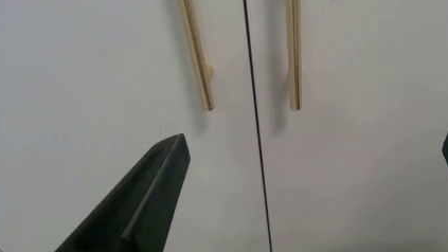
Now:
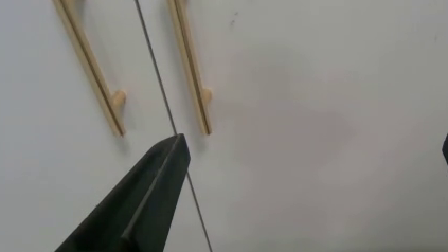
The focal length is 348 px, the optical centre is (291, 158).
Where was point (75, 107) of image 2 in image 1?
[160, 83]
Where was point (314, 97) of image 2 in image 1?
[399, 73]
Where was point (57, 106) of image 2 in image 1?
[142, 81]
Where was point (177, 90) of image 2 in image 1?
[266, 65]
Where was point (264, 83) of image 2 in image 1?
[354, 57]
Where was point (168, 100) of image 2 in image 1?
[256, 75]
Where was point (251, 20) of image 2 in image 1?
out of view
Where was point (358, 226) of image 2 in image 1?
[417, 208]
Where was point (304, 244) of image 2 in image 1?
[360, 227]
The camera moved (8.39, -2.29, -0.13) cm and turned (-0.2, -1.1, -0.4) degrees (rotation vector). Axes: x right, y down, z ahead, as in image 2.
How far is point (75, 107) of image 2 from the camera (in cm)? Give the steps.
In image 1: (160, 83)
Lens distortion: small
Corrected for the turn = (160, 83) rotated by (0.2, 1.1, 0.4) degrees = (168, 81)
Parallax in x = 168 - 75 = 93 px
Pixels from centre = 168 - 291 = -123 px
Depth = (focal length · move right - pixels from centre · move ahead) / parallax = (348 · 8.39 - (-123) · (-0.13)) / 93 = (2919.72 - 15.99) / 93 = 2903.73 / 93 = 31.2 cm
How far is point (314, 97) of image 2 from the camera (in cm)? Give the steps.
In image 1: (399, 73)
Lens distortion: small
Corrected for the turn = (399, 73) rotated by (0.2, 1.1, 0.4) degrees = (407, 72)
Parallax in x = 407 - 314 = 93 px
Pixels from centre = 407 - 291 = 116 px
Depth = (focal length · move right - pixels from centre · move ahead) / parallax = (348 · 8.39 - 116 · (-0.13)) / 93 = (2919.72 - (-15.08)) / 93 = 2934.8 / 93 = 31.6 cm
